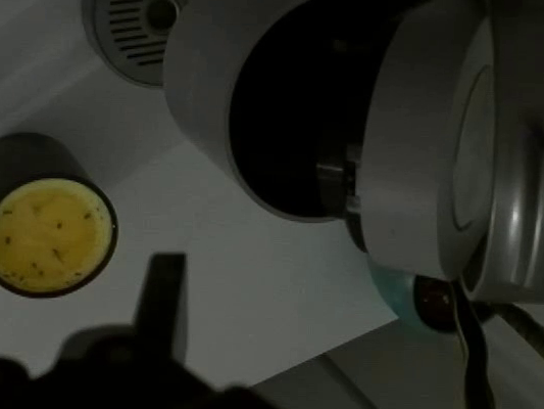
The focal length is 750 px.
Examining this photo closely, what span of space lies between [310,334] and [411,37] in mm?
534

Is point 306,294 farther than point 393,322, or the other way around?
point 393,322

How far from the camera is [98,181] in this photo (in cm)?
59.8

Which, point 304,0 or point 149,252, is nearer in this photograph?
point 304,0

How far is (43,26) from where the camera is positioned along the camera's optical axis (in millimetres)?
532

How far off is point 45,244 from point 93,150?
0.372ft

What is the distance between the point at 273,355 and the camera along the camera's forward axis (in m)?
0.755

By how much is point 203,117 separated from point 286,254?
38.1 centimetres

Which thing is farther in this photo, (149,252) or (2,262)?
(149,252)

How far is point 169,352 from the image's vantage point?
0.399 feet

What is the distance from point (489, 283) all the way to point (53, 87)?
15.39 inches

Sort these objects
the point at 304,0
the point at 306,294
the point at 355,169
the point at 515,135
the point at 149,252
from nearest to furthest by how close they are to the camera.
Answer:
1. the point at 515,135
2. the point at 355,169
3. the point at 304,0
4. the point at 149,252
5. the point at 306,294

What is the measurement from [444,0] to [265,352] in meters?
0.513

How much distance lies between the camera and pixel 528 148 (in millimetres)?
247

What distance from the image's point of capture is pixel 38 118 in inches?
21.91

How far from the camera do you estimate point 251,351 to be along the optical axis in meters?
0.742

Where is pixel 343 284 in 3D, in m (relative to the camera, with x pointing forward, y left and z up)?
(0.758, -0.072, -0.081)

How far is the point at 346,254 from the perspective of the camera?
74.3cm

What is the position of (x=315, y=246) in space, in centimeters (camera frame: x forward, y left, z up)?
(72.3, -4.2, -4.1)

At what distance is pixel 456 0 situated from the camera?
29.5 cm

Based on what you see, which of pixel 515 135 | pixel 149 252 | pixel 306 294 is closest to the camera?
pixel 515 135

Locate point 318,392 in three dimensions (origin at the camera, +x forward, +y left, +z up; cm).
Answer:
(96.7, -6.0, -24.1)

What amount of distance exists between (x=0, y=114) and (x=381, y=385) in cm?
55.3
